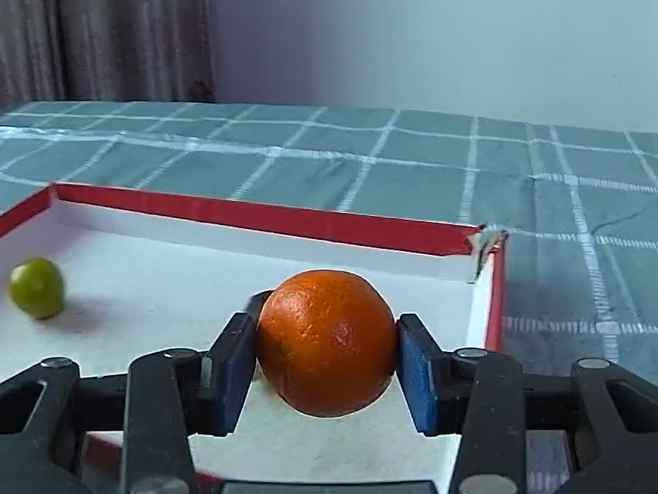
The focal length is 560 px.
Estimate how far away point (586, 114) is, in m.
1.015
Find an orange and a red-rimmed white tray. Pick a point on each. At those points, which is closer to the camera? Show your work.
Orange: pixel (329, 333), depth ≈ 12.3 cm
Red-rimmed white tray: pixel (158, 269), depth ≈ 34.5 cm
Comparison: 12.3 < 34.5
Closer to the camera: orange
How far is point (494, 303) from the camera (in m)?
0.253
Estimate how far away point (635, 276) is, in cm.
31.9
